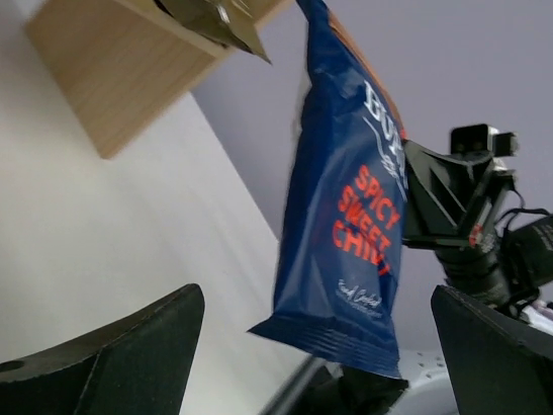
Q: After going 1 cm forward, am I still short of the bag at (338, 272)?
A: Yes
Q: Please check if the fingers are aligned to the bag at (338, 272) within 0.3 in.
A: No
